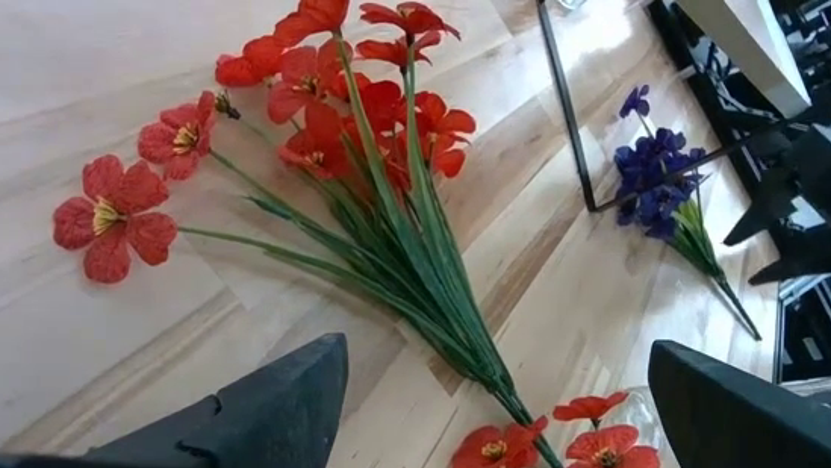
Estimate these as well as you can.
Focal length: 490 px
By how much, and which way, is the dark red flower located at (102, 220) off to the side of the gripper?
119 mm left
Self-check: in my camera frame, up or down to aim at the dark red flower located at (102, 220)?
Up
